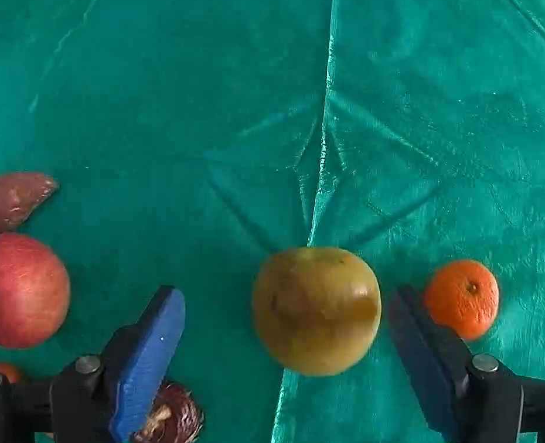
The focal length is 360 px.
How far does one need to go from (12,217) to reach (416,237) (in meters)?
0.240

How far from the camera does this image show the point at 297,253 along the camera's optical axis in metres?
0.129

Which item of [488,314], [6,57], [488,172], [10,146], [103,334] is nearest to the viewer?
[488,314]

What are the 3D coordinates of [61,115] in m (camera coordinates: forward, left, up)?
(0.226, 0.156, 0.075)

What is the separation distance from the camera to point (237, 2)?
0.702 feet

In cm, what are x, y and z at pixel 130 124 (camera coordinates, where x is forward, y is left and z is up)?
(20.7, 8.9, 5.9)

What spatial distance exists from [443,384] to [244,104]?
0.168 metres

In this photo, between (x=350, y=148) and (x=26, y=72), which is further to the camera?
(x=26, y=72)

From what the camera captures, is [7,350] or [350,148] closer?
[350,148]

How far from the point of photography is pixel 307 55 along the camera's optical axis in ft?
0.627

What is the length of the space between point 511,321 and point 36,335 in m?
0.235

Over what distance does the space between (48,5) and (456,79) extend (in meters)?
0.390

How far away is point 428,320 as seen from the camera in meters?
0.092

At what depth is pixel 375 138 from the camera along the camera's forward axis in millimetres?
172

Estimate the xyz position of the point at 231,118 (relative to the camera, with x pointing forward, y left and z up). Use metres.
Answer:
(0.192, 0.023, 0.056)

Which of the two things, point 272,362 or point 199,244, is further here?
point 199,244

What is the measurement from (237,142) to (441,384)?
15.2cm

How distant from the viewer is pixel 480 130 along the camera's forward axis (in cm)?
16.0

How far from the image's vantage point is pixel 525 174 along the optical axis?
0.490 ft

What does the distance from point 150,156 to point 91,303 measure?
0.302 feet

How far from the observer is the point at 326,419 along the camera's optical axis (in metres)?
0.147

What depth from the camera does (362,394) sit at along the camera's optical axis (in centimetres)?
14.7

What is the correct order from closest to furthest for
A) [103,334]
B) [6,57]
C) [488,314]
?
[488,314]
[103,334]
[6,57]
